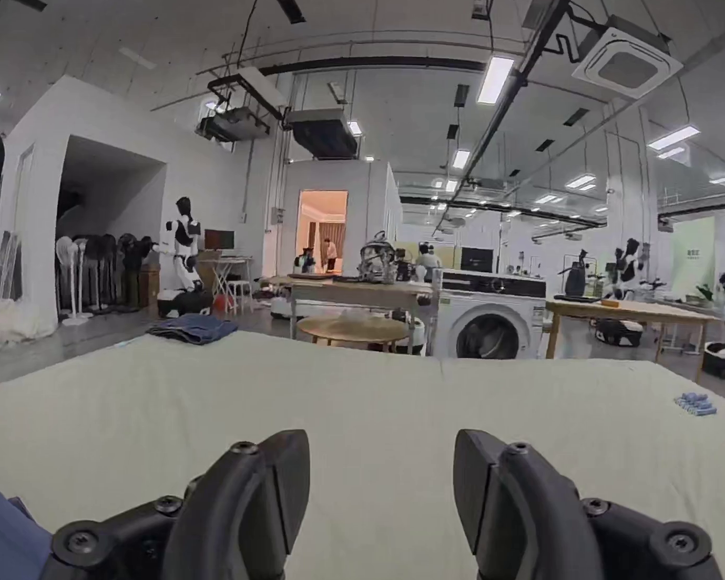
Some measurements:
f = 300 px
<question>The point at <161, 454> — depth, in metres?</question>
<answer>0.350 m</answer>
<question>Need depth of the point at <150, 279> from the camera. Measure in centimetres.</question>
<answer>394.0 cm</answer>
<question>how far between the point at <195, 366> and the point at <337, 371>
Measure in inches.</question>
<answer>15.4 in</answer>
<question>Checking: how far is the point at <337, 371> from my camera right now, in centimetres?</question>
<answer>80.8 cm</answer>
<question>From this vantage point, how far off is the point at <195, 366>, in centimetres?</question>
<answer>69.6 cm</answer>
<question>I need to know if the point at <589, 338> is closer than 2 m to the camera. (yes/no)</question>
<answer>no</answer>
